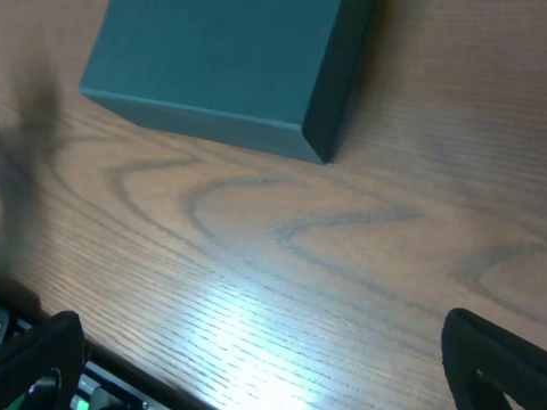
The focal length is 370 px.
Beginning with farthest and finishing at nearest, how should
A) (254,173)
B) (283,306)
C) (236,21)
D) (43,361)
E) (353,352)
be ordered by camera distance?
(254,173) → (283,306) → (353,352) → (236,21) → (43,361)

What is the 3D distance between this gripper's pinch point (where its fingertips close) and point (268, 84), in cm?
17.9

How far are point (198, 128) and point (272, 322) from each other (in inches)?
6.65

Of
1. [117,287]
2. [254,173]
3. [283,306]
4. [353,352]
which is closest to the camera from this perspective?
[353,352]

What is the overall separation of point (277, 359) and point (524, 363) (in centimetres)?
24.5

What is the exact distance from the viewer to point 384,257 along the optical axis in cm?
27.9

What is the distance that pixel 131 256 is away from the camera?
13.94 inches

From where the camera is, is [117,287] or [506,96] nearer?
[506,96]

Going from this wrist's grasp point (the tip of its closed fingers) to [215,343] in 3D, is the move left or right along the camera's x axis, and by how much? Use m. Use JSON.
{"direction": "left", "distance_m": 0.044}

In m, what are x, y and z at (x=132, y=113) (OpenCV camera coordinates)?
(-0.120, -0.078, 0.308)

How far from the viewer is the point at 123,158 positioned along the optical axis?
37.6 cm

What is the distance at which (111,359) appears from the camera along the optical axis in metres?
0.343

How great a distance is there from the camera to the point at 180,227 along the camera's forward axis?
1.117 feet

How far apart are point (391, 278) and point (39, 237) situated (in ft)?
1.210

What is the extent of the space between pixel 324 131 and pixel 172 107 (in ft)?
0.362

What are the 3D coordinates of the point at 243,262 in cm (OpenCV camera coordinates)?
(-2.6, 4.9, 31.5)

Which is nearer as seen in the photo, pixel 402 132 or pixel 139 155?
pixel 402 132

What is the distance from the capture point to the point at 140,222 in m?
0.357

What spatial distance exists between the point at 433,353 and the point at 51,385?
246 millimetres

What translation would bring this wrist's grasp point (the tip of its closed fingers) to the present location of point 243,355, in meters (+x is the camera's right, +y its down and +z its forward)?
(-0.020, 0.089, 0.207)

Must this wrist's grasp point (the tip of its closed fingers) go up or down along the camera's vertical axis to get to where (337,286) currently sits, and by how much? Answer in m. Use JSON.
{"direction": "down", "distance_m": 0.028}

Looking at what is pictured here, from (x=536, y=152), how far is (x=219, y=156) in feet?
0.798

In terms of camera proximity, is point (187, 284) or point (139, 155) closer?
point (187, 284)

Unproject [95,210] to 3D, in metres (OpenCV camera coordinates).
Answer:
(-0.186, 0.005, 0.378)

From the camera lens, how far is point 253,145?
0.999ft

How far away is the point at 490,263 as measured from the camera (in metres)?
0.256

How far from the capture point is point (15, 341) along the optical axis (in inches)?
2.85
